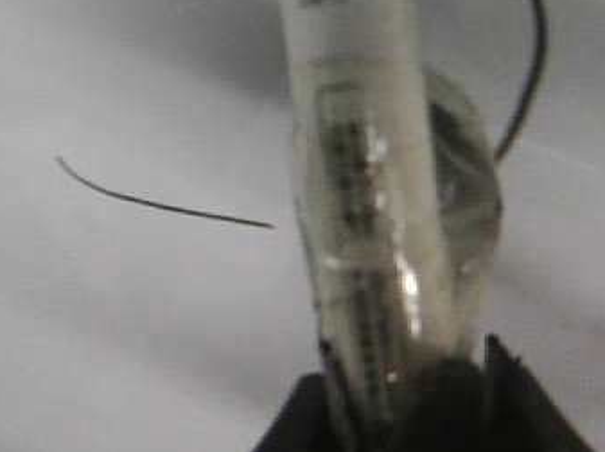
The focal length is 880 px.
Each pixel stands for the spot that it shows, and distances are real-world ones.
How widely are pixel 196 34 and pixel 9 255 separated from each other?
9.8 cm

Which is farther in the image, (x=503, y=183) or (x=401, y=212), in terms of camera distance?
(x=503, y=183)

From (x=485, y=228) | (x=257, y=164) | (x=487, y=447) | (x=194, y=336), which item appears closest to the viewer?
(x=487, y=447)

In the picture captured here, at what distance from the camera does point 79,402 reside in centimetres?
26.2

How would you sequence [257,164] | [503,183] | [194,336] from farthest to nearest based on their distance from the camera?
[194,336] → [257,164] → [503,183]

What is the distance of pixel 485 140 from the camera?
0.380ft

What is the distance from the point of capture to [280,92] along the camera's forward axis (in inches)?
6.51

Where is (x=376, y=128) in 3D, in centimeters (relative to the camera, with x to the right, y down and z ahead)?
(0.8, -1.1, 9.7)

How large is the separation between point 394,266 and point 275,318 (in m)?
0.11

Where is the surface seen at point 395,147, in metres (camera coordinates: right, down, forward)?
(0.010, -0.009, 0.098)

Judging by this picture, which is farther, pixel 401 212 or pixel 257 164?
pixel 257 164

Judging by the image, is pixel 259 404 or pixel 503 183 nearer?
pixel 503 183

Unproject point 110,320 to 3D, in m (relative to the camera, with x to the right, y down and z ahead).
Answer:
(-0.048, 0.024, 0.231)

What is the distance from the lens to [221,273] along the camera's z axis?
0.660ft

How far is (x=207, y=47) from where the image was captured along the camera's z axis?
165 mm

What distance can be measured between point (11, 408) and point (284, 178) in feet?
0.48

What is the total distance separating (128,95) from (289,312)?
5.9 cm

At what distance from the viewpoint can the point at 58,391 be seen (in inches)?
10.35

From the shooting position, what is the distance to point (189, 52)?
0.17 meters

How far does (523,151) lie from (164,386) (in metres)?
0.13

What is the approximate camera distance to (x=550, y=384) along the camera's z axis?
0.611 feet

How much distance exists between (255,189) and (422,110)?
0.281 ft

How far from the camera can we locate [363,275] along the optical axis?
9.8cm
